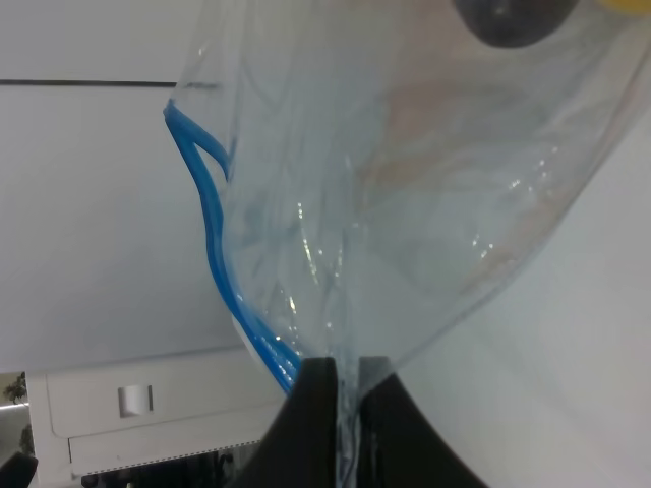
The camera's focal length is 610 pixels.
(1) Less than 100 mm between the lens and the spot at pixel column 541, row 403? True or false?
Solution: False.
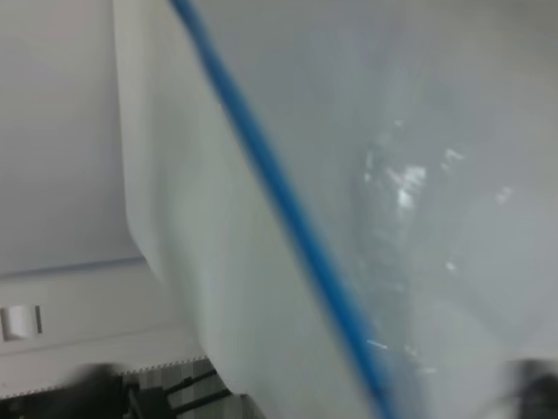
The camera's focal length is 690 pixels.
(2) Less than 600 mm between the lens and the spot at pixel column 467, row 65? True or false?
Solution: True.
